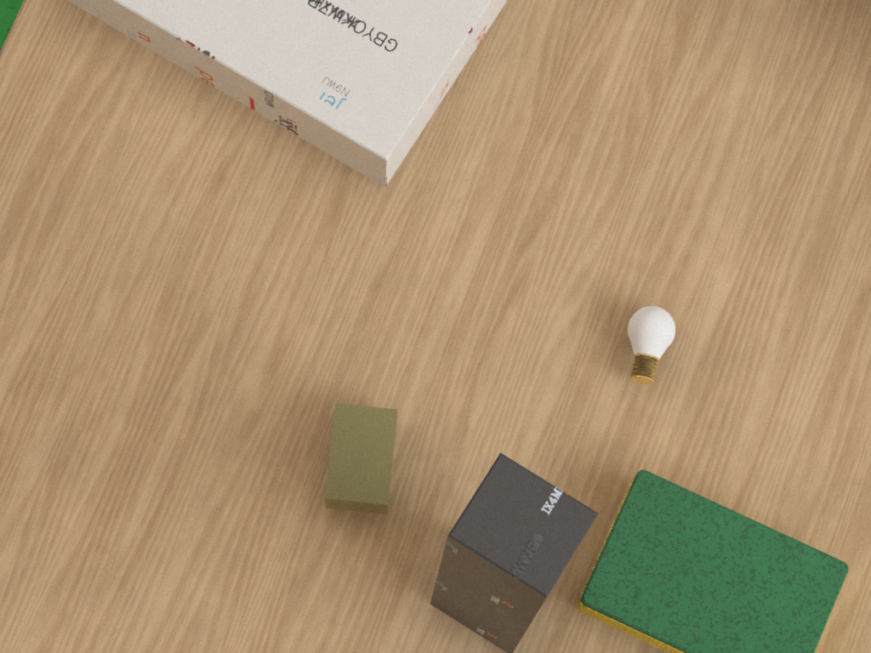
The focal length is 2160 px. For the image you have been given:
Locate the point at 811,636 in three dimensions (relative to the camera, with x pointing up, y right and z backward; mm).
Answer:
(-142, 173, -990)

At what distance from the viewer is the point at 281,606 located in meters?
1.011

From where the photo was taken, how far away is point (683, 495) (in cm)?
100.5

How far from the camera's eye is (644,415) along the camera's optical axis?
1042mm

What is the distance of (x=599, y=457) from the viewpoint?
103.6cm

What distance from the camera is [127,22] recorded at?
3.492ft

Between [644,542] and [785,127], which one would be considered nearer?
[644,542]

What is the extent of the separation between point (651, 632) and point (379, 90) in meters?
0.288

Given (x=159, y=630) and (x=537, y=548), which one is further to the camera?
(x=159, y=630)

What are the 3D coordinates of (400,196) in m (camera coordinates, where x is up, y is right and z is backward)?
(0.064, -0.017, -1.067)

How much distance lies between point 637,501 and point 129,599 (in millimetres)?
241

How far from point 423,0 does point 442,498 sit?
0.242 metres

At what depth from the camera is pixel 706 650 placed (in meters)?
0.986

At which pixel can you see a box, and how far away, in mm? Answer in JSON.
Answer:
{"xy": [508, 553], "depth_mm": 833}

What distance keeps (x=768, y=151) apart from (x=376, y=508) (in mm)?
269

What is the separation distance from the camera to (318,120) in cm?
103.4

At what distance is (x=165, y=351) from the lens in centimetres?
104.1

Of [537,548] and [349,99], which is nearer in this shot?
[537,548]

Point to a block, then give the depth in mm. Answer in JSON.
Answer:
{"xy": [361, 458], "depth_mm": 1006}
